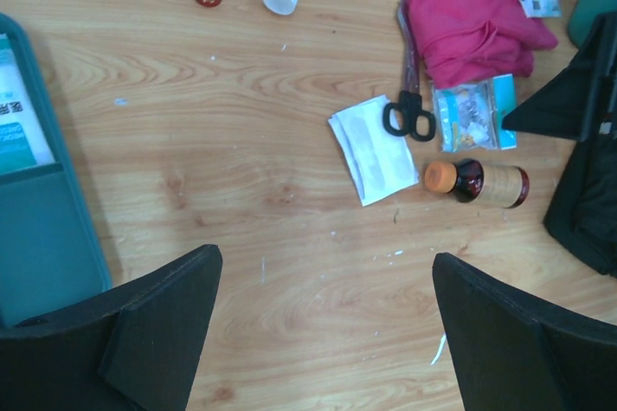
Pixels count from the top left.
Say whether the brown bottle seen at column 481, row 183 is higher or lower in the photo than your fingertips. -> In the photo, the brown bottle seen at column 481, row 183 appears higher than the fingertips.
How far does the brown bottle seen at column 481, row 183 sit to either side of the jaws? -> 14.3 centimeters right, roughly.
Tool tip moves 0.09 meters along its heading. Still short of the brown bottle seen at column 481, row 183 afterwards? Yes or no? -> Yes
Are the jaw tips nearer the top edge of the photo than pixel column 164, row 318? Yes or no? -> Yes.
